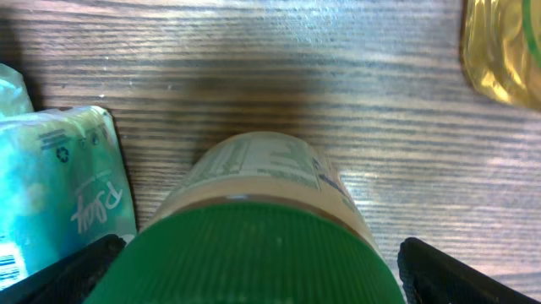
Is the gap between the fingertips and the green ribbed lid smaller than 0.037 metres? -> Nope
